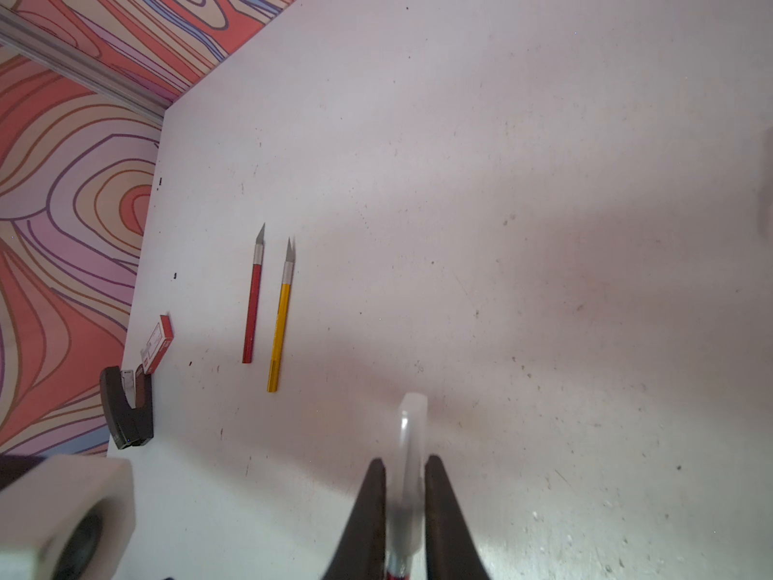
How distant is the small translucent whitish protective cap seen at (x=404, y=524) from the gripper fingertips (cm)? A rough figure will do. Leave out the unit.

3

